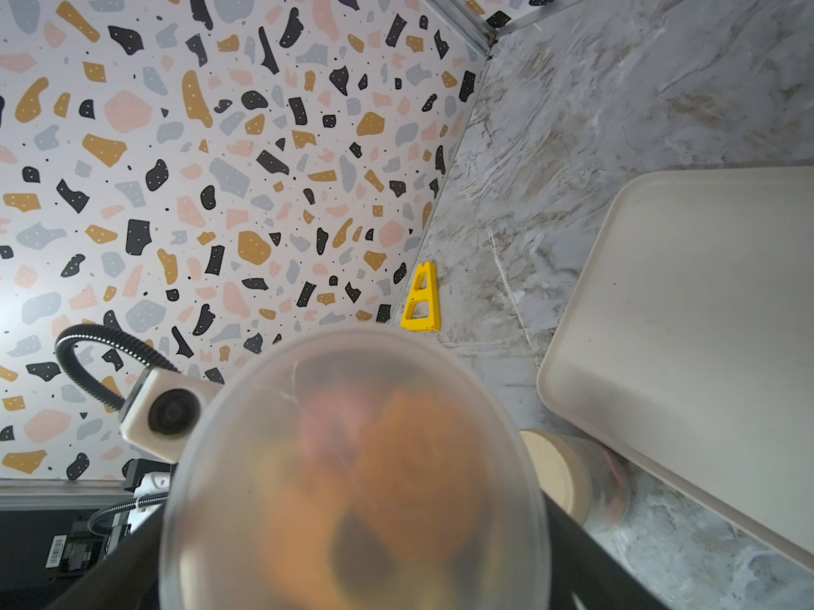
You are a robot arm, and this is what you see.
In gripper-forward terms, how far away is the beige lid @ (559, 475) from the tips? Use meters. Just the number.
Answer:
0.135
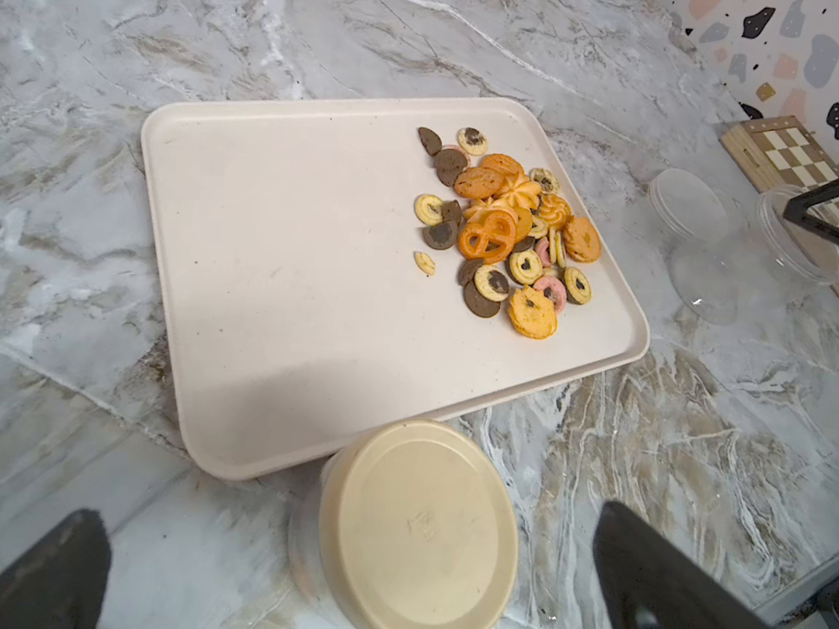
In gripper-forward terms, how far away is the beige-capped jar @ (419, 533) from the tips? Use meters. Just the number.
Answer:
0.064
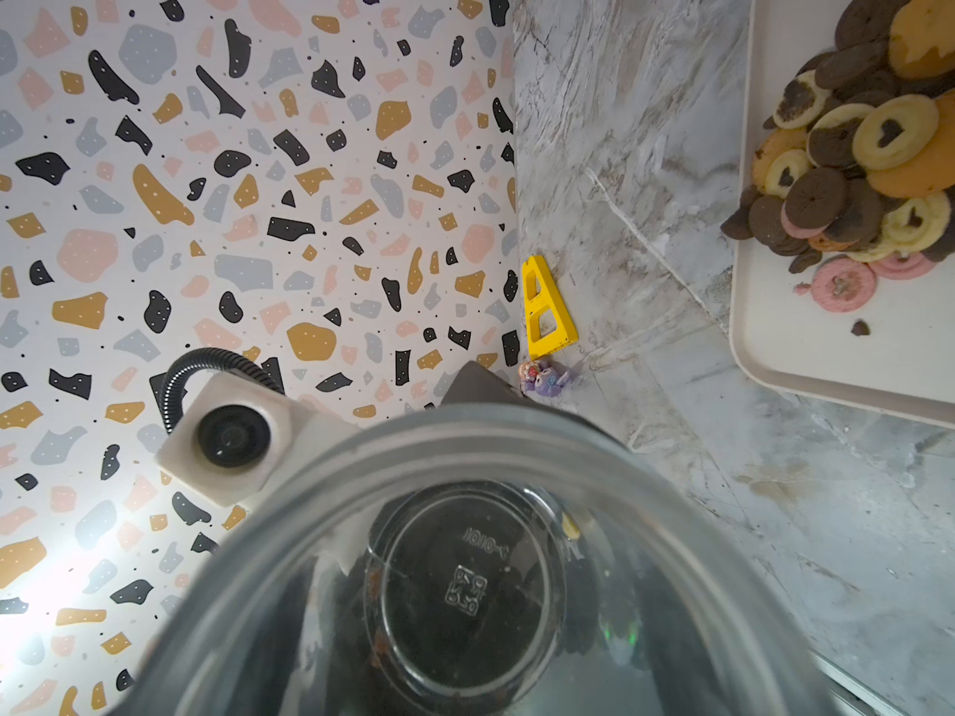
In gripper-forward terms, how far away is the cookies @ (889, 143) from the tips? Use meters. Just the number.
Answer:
0.161
